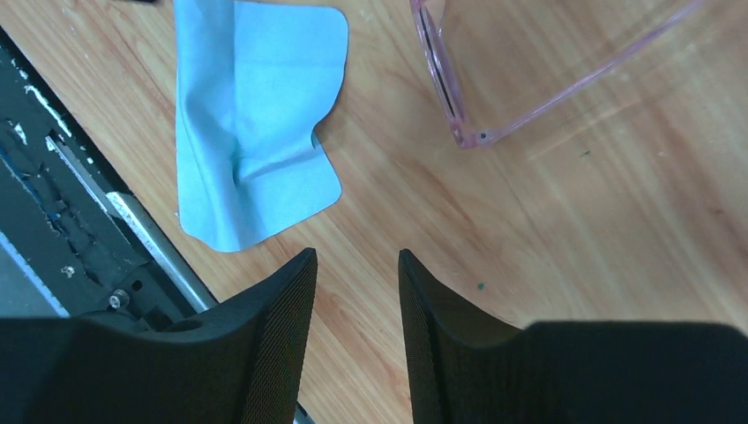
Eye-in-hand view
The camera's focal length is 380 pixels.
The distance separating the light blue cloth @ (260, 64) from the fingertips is 0.123 m.
